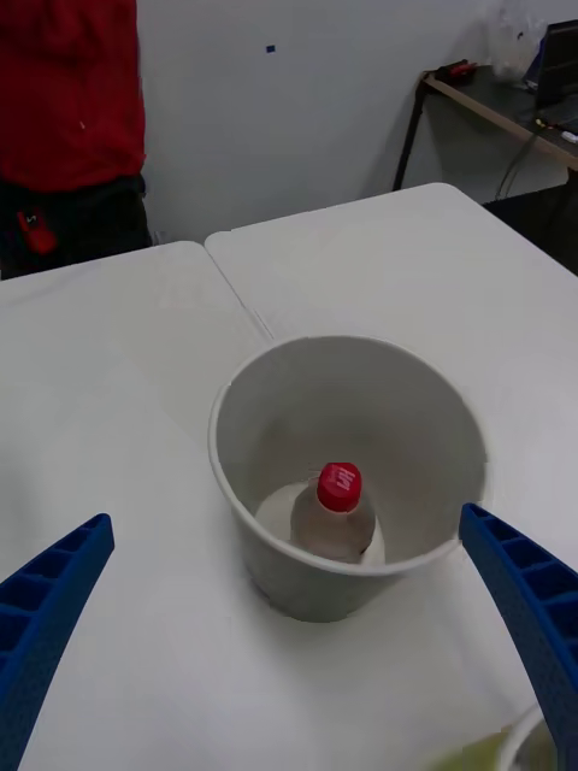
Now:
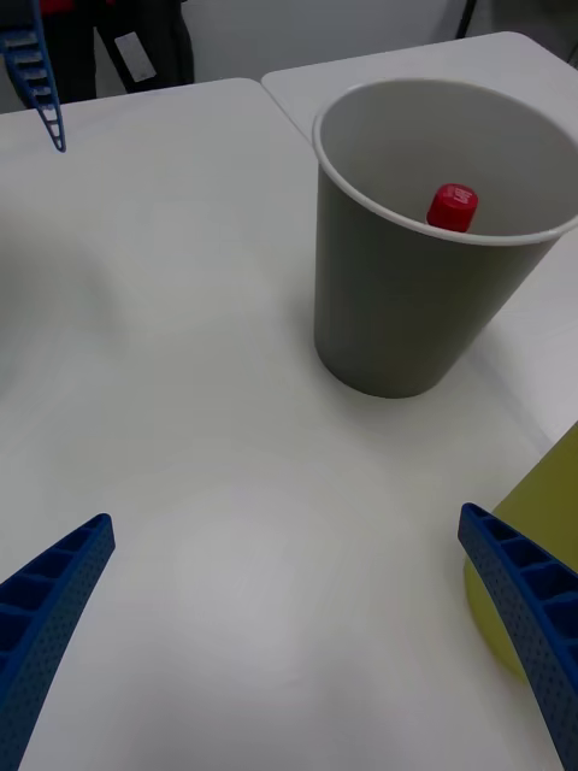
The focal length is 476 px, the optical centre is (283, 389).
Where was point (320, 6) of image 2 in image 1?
[274, 136]
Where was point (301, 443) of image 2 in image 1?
[223, 687]
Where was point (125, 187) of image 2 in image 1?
[60, 374]
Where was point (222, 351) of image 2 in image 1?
[145, 573]
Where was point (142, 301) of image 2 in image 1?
[67, 515]
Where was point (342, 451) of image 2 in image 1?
[266, 693]
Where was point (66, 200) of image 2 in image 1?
out of view
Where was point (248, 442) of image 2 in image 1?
[167, 691]
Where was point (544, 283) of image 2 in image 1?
hidden
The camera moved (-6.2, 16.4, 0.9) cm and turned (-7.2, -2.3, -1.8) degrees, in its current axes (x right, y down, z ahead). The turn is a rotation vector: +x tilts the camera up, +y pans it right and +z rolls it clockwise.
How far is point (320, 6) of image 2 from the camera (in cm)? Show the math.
Match in image 1: (274, 136)
Lens distortion: too large to triangulate
Depth ~ 160.4 cm
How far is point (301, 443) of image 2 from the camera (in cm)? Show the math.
Match in image 1: (223, 687)
Lens distortion: too large to triangulate
Depth ~ 45.3 cm
